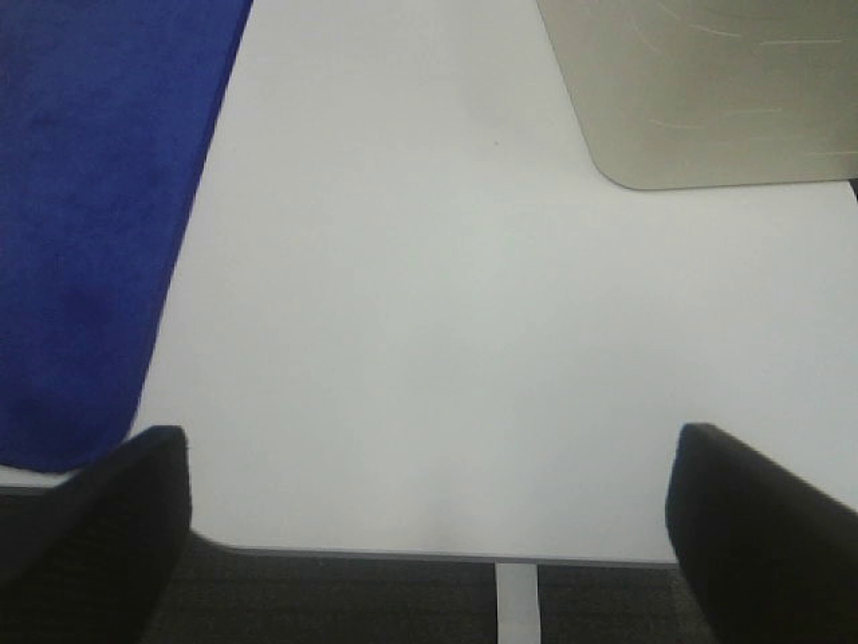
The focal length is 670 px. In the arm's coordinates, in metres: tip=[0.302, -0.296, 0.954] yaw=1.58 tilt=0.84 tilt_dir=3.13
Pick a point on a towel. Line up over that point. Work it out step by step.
Towel: pixel (94, 215)
Spot straight below the gripper: (405, 579)
Gap right in the image ≈ -0.187 m
Gap up in the image ≈ 0.203 m
Image right, in the arm's axes = (cos(yaw), sin(yaw)) = (cos(1.58), sin(1.58)) = (-0.009, 1.000)
Image up, in the arm's axes = (-sin(yaw), cos(yaw)) = (-1.000, -0.009)
Move = gap right * image right + gap up * image up = -0.187 * (-0.009, 1.000) + 0.203 * (-1.000, -0.009) = (-0.201, -0.189) m
Target = tip + move = (0.302, -0.296) + (-0.201, -0.189) = (0.101, -0.485) m
Length of the move = sqrt((-0.201)^2 + (-0.189)^2) = 0.276 m
Lined up already (within 0.02 m)? 0.276 >= 0.02, so no
